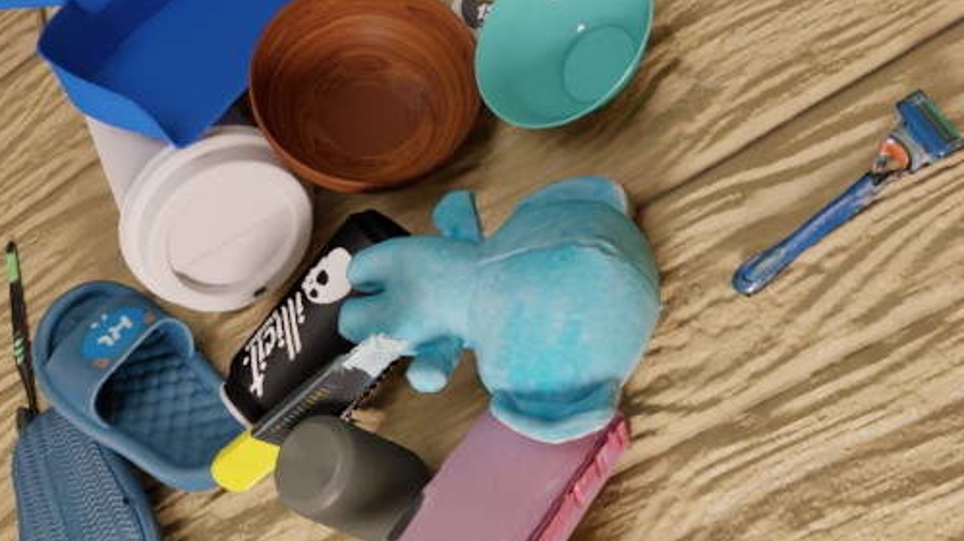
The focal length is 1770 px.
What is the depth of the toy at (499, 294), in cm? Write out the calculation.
Edges: (339, 310), (662, 308)
Actual span parallel to the image plane: about 18.2 cm
Span in the image = sqrt((662 - 339)^2 + (310 - 308)^2) = 323 px
Distance from the camera = focal length * actual span / span in the image = 1770 * 18.2 / 323 = 99.7 cm
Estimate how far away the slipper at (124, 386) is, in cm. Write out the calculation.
Edges: (46, 309), (229, 444)
Actual span parallel to the image plane: about 15.2 cm
Span in the image = sqrt((229 - 46)^2 + (444 - 309)^2) = 227 px
Distance from the camera = focal length * actual span / span in the image = 1770 * 15.2 / 227 = 118.5 cm
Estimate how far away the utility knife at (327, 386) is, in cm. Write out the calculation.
Edges: (219, 486), (401, 341)
Actual span parallel to the image plane: about 13.4 cm
Span in the image = sqrt((401 - 219)^2 + (486 - 341)^2) = 233 px
Distance from the camera = focal length * actual span / span in the image = 1770 * 13.4 / 233 = 101.8 cm
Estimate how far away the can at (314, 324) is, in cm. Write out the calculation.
Edges: (395, 220), (240, 419)
Actual span parallel to the image plane: about 15.5 cm
Span in the image = sqrt((395 - 240)^2 + (419 - 220)^2) = 252 px
Distance from the camera = focal length * actual span / span in the image = 1770 * 15.5 / 252 = 108.9 cm
